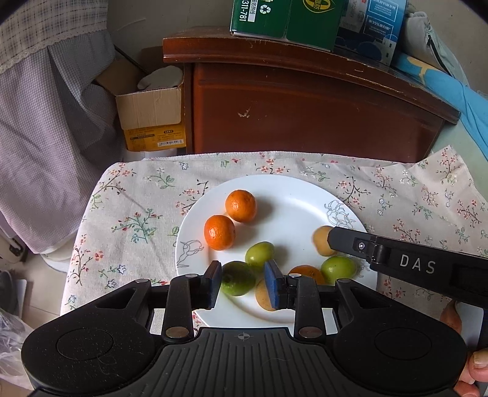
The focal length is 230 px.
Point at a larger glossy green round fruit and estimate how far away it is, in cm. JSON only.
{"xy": [238, 278], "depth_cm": 16.6}
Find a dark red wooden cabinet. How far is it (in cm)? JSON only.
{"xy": [305, 113], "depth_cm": 27.5}
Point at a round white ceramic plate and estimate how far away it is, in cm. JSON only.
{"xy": [290, 189], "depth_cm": 27.6}
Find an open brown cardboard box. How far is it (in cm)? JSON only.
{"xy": [149, 107], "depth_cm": 35.7}
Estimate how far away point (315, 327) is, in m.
0.06
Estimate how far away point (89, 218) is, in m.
0.22
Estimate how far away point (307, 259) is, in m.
0.22
